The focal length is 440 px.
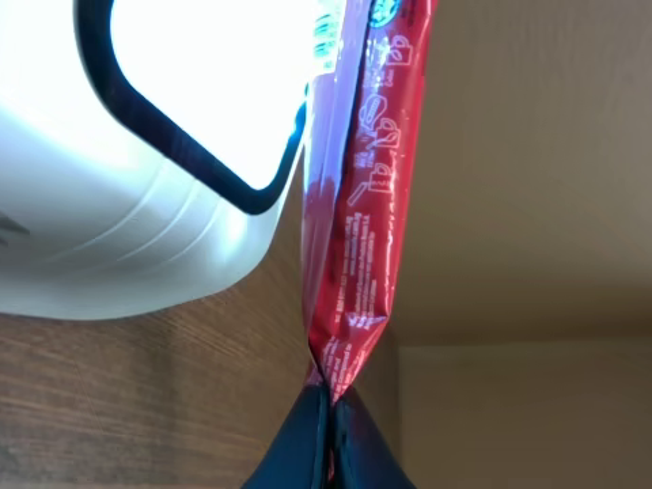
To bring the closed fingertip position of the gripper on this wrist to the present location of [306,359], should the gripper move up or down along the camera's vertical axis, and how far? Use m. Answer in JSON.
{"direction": "down", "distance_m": 0.055}

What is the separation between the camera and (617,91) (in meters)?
0.28

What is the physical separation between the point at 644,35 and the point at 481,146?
0.389 ft

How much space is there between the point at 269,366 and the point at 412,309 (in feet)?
1.33

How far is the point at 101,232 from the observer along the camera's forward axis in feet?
0.27

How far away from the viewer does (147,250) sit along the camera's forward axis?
9.1cm

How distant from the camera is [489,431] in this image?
72.9 cm

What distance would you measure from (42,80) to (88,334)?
0.10m

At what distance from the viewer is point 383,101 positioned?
3.49 inches

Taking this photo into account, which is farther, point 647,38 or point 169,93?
point 647,38

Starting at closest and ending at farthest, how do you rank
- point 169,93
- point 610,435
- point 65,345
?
point 169,93, point 65,345, point 610,435

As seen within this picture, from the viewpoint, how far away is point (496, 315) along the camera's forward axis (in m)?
0.66

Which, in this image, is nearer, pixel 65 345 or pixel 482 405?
pixel 65 345

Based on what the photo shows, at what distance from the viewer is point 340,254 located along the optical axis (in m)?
0.09

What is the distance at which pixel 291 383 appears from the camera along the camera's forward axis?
30.8 cm

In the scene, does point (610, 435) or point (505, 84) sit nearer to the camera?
point (505, 84)

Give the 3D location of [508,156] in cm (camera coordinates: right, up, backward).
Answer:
(14.6, 7.0, -34.9)

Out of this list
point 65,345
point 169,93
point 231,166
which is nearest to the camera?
point 169,93

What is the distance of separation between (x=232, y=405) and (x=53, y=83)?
0.20 metres

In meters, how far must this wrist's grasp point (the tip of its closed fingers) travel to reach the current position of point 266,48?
0.09

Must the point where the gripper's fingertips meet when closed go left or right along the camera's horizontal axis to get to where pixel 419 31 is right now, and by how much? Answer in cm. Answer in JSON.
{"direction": "right", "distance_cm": 1.8}

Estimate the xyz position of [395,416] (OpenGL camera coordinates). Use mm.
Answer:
(117, -288, -737)

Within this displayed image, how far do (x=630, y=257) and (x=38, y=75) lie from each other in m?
0.57

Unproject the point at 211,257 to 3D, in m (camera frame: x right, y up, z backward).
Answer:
(-0.028, -0.003, -0.108)

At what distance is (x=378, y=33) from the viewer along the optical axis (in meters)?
0.09

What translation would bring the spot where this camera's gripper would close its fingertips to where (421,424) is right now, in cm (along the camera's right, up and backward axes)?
(16.6, -27.8, -66.8)

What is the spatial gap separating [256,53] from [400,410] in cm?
76.9
